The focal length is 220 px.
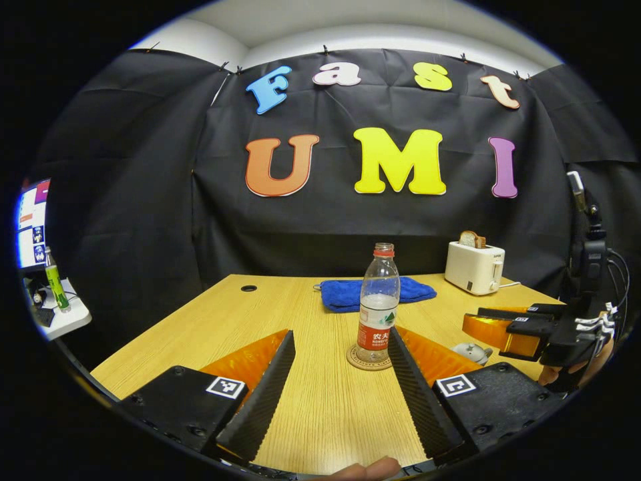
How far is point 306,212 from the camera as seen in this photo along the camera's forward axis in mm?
733

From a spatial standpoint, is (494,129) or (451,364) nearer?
(451,364)

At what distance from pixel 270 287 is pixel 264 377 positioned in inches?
22.92

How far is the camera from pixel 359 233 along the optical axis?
2.328 ft

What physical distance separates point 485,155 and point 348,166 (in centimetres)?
54.6

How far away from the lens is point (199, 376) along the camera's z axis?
0.226 feet

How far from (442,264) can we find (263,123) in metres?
0.98

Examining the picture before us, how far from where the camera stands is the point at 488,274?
45.9 cm

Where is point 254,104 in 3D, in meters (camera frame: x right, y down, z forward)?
(-0.325, -0.701, 0.748)

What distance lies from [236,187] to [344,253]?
1.652 feet

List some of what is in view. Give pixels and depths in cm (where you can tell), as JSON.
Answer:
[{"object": "teapot", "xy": [471, 351]}, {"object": "toaster", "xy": [473, 266], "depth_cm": 49.5}, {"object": "blue towel", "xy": [340, 296], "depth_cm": 51.1}]

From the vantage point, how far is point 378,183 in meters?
0.69

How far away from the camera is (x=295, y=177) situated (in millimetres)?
737

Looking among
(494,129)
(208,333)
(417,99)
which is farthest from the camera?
(417,99)

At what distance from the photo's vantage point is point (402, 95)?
64.1 centimetres

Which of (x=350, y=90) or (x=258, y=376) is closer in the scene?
(x=258, y=376)

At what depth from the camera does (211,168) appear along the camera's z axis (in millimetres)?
746

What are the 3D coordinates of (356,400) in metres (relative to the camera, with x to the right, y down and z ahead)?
(0.039, 0.237, 0.198)
